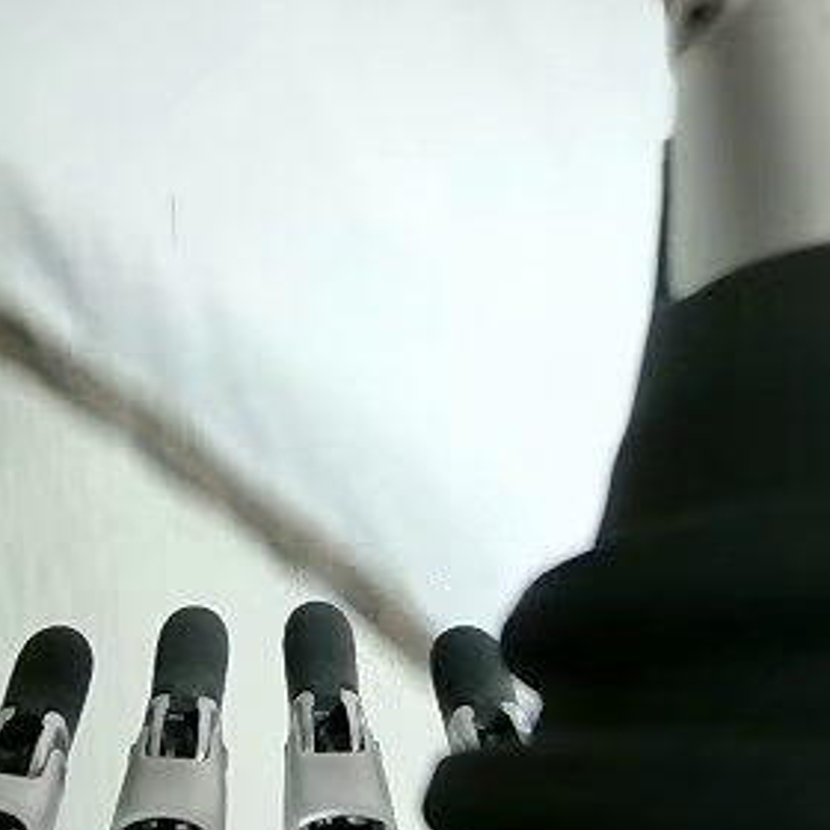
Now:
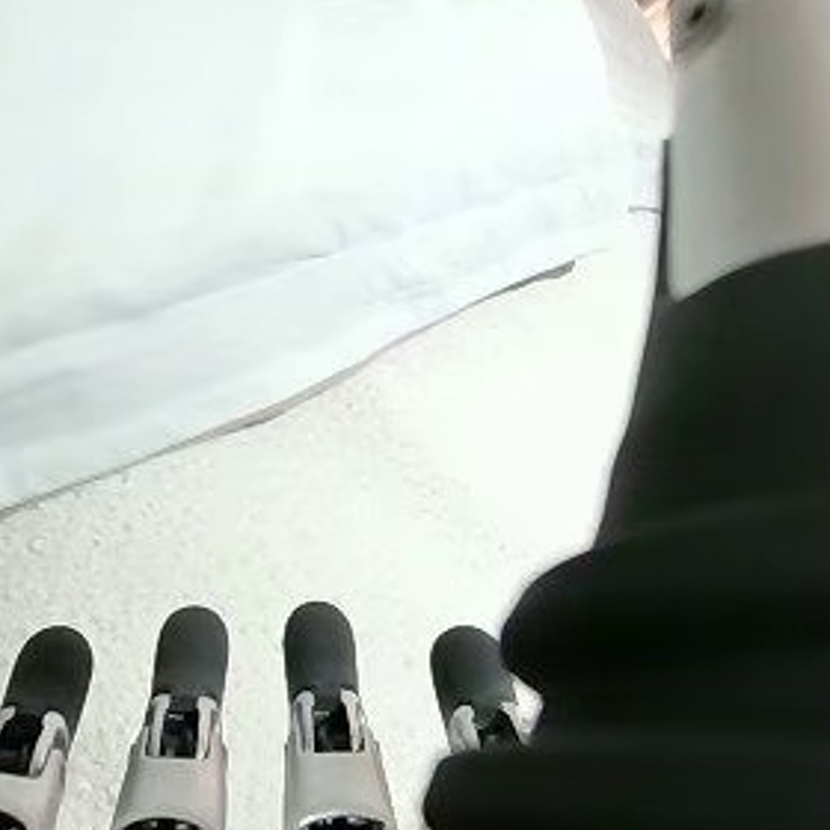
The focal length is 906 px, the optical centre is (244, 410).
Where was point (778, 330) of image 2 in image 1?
on the gripper
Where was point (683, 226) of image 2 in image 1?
on the gripper
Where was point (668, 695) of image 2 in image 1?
on the gripper
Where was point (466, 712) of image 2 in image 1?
on the gripper
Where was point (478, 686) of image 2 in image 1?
on the gripper
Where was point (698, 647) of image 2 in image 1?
on the gripper
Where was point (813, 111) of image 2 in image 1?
on the gripper
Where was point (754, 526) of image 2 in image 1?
on the gripper
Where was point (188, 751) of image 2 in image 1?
on the gripper
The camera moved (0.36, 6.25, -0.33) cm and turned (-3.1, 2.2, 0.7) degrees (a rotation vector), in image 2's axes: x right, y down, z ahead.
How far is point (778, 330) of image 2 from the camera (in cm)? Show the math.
In image 1: it moves with the camera, so can't triangulate
Depth by eye ≈ 5.6 cm
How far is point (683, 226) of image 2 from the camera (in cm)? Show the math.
In image 1: it moves with the camera, so can't triangulate
Depth by eye ≈ 6.7 cm
